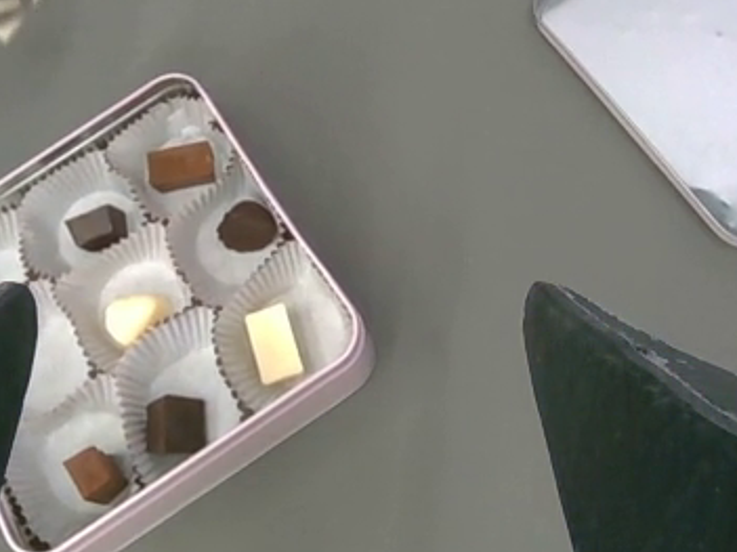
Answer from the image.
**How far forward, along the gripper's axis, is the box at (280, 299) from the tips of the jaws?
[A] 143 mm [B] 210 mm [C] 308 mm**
A

